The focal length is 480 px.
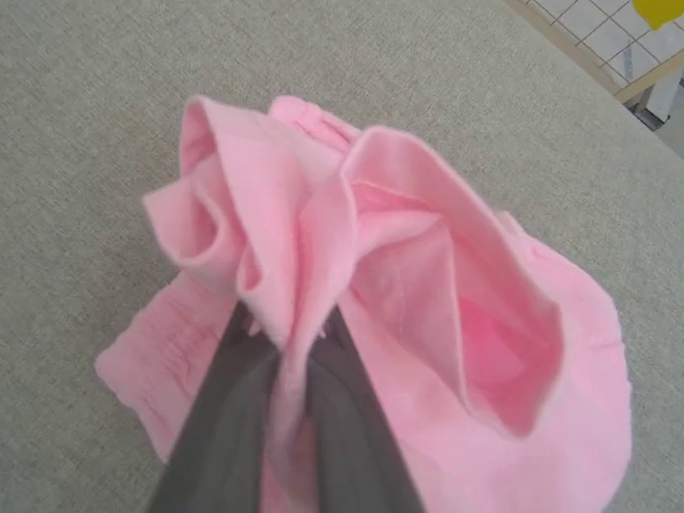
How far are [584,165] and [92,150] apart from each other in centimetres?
23.5

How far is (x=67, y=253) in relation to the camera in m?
0.153

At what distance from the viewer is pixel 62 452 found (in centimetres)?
14.1

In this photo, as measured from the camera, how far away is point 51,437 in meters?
0.140

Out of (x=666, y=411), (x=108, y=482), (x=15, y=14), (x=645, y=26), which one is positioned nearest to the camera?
(x=108, y=482)

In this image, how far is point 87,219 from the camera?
0.158 m

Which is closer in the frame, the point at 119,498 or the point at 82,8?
the point at 119,498

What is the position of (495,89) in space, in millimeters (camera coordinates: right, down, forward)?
(78, -85, 254)

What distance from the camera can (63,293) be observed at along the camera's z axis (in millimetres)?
150

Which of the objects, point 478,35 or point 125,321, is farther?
point 478,35

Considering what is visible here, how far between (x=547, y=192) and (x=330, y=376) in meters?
0.200

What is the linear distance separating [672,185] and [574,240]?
0.097 meters

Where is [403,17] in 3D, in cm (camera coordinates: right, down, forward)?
(3.2, -12.2, 24.6)

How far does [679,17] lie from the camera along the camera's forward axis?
65.0cm

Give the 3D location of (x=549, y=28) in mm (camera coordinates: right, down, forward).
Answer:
(308, -341, 746)

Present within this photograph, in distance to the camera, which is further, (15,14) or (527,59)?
(527,59)

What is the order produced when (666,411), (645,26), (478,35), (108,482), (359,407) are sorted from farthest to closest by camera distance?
(645,26) → (478,35) → (666,411) → (108,482) → (359,407)

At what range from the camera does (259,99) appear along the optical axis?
0.645 feet

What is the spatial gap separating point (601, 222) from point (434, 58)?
0.114 metres

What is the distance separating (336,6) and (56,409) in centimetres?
21.1

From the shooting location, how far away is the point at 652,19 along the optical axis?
2.195 feet

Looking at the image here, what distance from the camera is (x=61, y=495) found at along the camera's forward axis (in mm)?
139

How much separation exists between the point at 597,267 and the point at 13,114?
0.256 meters
